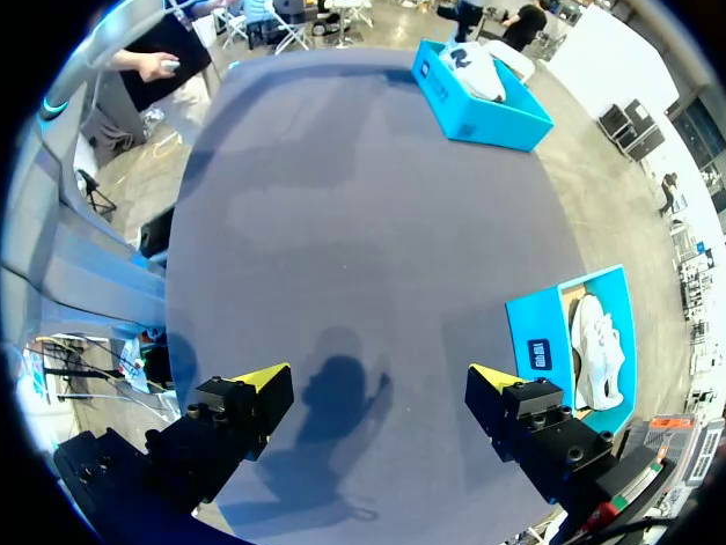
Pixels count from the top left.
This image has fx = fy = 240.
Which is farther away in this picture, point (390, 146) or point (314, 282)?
Point (390, 146)
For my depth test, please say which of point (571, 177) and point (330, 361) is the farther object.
Point (571, 177)
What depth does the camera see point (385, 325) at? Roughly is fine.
Around 380 millimeters
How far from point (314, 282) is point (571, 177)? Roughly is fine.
Around 870 millimeters
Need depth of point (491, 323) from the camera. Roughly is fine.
Around 395 millimeters
